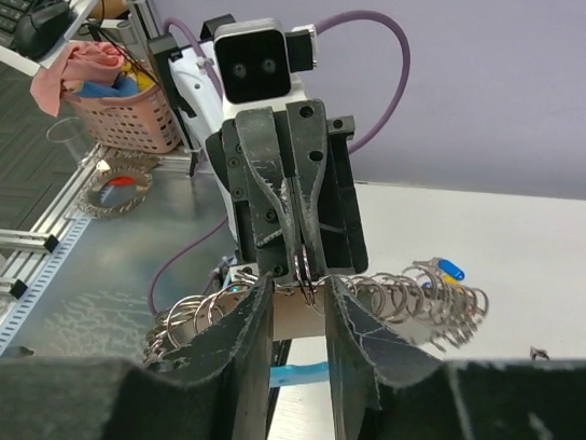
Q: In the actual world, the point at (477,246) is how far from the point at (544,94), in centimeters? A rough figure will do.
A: 27
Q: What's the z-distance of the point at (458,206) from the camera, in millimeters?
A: 783
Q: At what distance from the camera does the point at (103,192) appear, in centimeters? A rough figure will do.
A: 93
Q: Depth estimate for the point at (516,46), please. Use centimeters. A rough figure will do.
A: 64
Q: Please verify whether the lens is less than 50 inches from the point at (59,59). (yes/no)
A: yes
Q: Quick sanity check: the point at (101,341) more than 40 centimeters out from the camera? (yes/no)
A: yes
